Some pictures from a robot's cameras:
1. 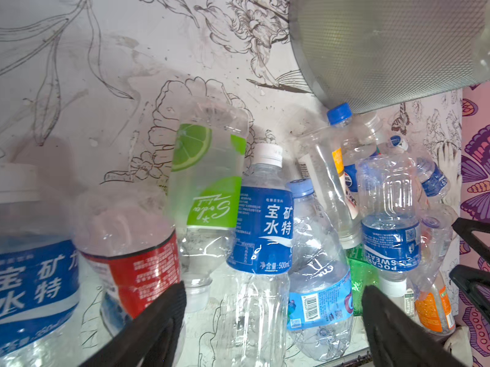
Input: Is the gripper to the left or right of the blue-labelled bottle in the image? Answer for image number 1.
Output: left
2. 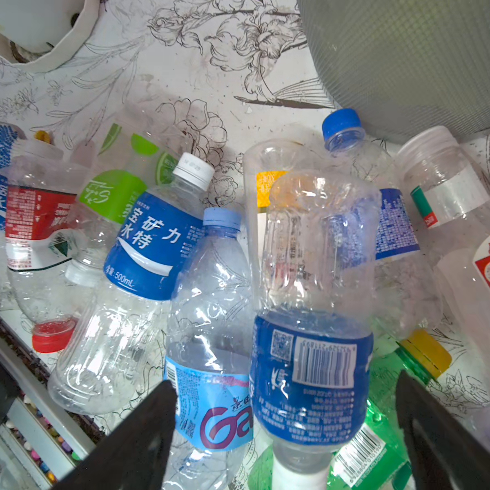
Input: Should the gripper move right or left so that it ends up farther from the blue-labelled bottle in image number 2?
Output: right
